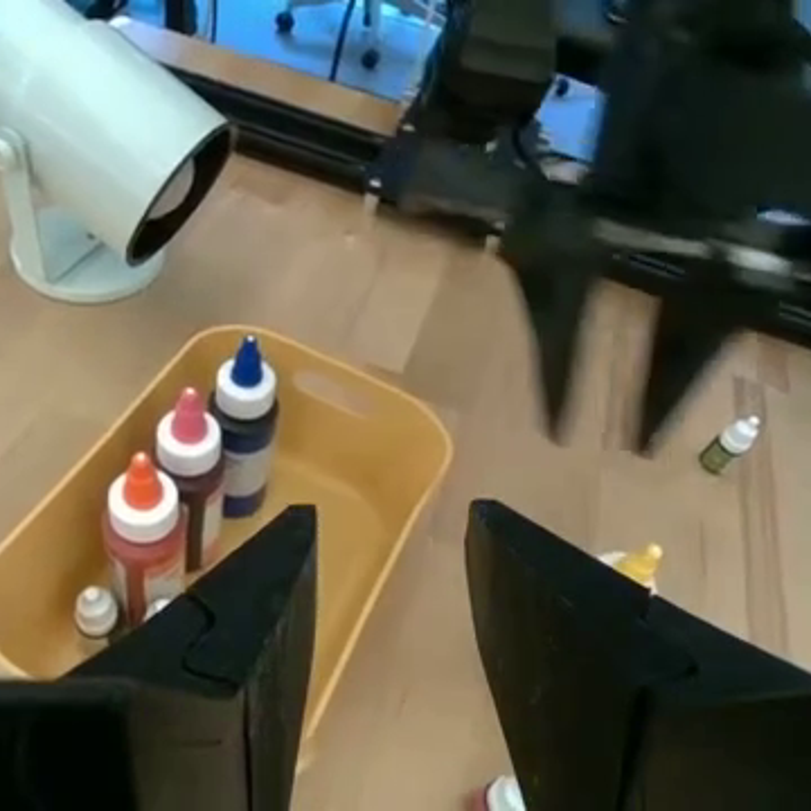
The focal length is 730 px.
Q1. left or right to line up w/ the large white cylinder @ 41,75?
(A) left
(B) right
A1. (A)

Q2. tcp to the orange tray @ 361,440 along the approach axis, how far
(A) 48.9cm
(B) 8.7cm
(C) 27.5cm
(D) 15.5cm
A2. (C)

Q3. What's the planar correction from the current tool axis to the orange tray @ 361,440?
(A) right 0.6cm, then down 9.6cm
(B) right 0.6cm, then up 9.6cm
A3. (A)

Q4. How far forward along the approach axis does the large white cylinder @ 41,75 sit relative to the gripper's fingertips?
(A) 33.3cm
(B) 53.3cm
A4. (A)

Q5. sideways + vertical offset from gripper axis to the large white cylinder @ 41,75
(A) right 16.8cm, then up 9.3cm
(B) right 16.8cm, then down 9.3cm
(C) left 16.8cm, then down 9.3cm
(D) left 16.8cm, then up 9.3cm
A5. (D)

